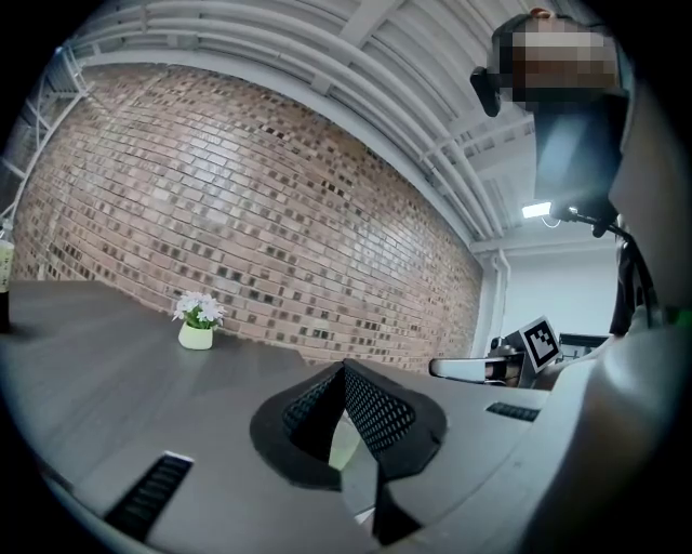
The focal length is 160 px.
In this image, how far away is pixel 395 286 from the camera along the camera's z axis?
4.166ft

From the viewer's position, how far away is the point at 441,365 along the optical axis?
6.73 inches

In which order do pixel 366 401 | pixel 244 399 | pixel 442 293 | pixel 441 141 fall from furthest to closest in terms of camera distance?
1. pixel 442 293
2. pixel 441 141
3. pixel 244 399
4. pixel 366 401

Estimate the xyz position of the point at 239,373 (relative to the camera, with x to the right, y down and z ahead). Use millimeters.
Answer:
(-348, 323, 430)

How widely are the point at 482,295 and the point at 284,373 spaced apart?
3349 millimetres

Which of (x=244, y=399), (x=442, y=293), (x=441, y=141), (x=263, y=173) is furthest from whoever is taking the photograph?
(x=442, y=293)

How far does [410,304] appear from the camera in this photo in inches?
53.97

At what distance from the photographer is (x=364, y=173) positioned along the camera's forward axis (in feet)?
3.77

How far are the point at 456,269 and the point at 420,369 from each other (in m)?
1.32

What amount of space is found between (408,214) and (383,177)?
397 millimetres

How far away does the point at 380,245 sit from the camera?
47.14 inches

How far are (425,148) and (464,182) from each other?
564mm

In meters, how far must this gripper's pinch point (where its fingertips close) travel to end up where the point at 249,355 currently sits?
0.69

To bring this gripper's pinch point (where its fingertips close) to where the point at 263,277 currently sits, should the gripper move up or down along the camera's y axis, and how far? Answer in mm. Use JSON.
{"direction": "up", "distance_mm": 41}

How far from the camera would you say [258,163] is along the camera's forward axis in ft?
2.51

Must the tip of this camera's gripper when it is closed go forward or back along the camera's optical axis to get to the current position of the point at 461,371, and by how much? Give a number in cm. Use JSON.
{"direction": "forward", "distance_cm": 4.1}

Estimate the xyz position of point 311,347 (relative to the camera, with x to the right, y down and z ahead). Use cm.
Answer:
(-20.2, 43.2, 91.1)

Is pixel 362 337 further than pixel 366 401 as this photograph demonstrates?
Yes

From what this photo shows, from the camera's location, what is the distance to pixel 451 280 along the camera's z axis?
1.80 metres

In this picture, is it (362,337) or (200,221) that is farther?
(362,337)

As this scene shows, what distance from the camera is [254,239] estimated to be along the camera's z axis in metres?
0.77

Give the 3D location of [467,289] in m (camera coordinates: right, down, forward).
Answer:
(1.818, 0.214, 2.108)

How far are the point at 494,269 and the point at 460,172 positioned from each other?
7.030ft

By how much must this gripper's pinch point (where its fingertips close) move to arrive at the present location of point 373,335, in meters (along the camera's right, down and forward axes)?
(0.195, 0.395, 1.041)

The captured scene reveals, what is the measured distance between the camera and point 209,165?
62.4 centimetres

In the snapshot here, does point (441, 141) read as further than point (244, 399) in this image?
Yes

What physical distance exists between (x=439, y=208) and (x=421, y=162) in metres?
0.57
